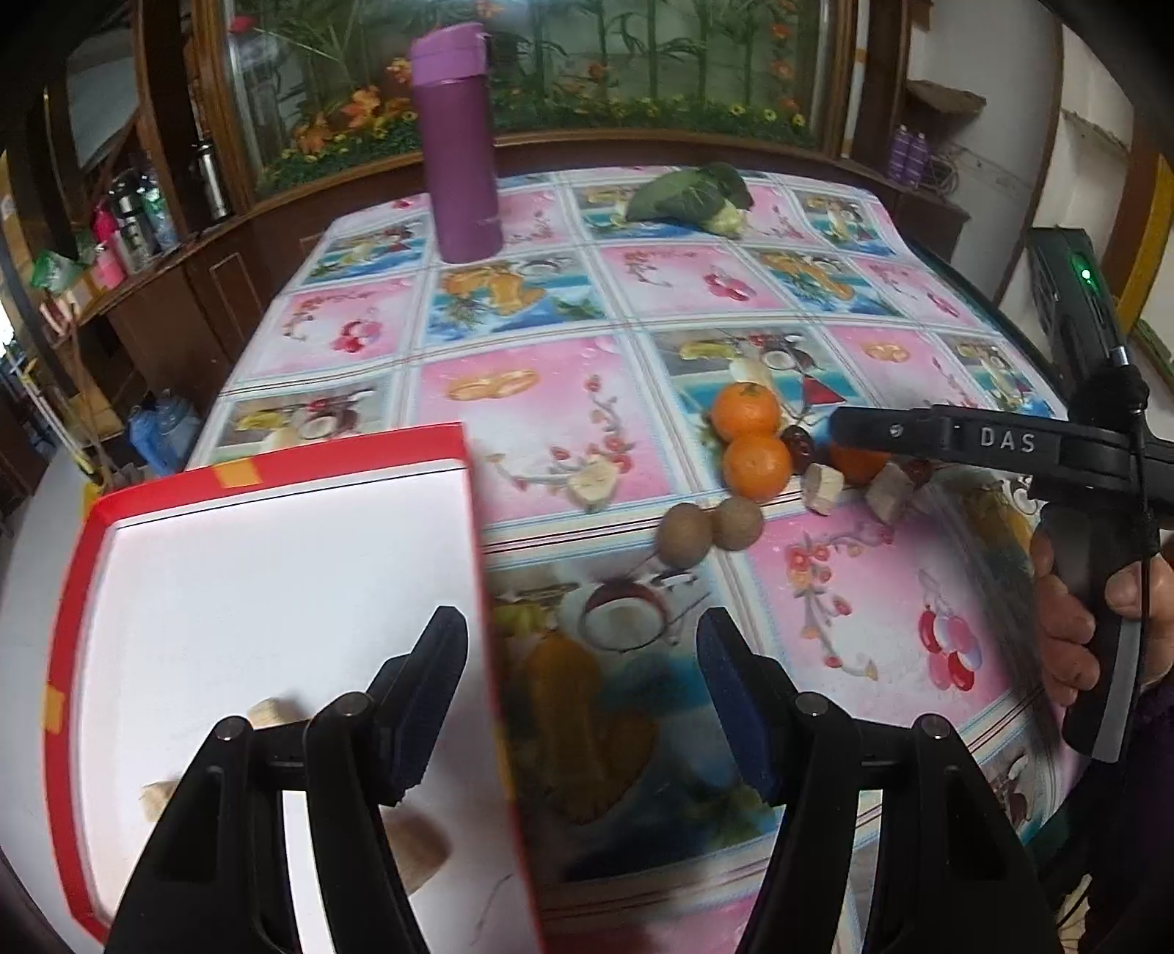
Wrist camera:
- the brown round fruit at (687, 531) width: 0.02 metres
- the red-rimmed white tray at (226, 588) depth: 0.16 metres
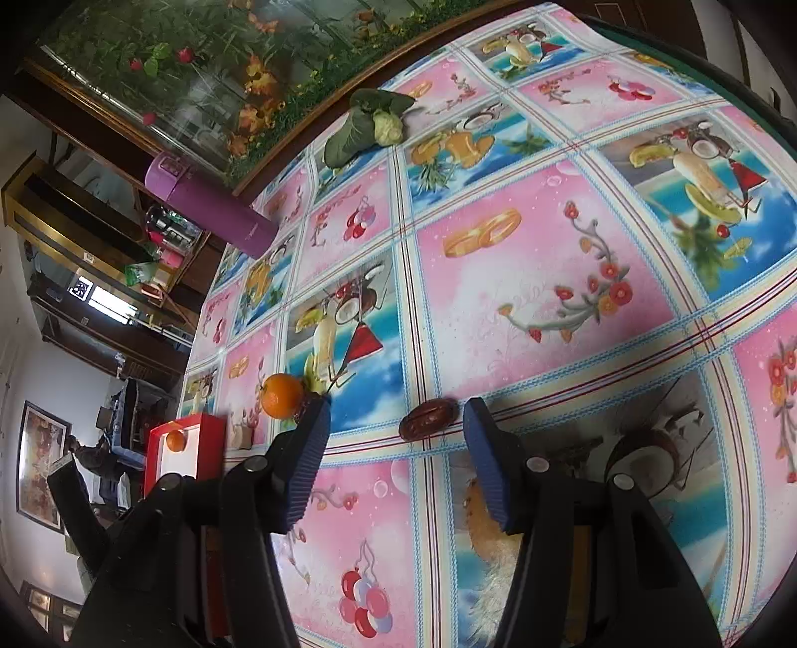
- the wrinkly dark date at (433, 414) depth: 0.14 metres
